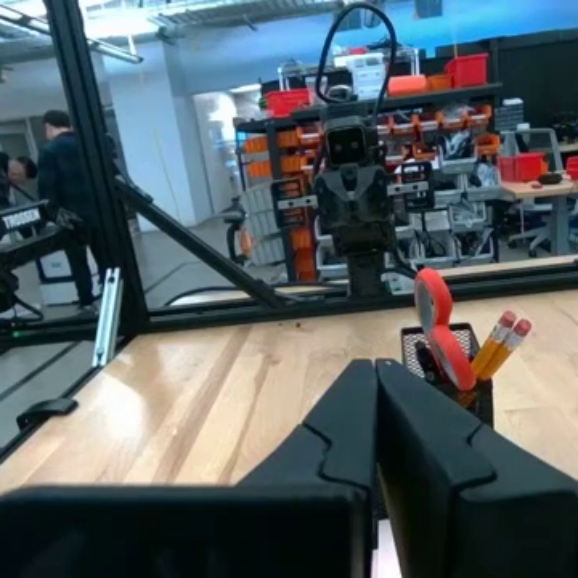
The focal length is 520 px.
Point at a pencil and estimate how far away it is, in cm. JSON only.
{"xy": [508, 318], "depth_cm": 27.2}
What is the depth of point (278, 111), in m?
2.39
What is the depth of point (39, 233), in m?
0.86
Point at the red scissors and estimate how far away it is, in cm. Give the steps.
Pixel: (434, 302)
Opposite edges: (424, 270), (460, 388)
Apparent size = √((460 - 424)² + (388 - 270)²) = 123 px
Physical size ≈ 7.0 cm
Distance = focal length · physical size / apparent size = 520 · 7.0 / 123 = 29.6 cm
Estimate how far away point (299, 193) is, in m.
0.62
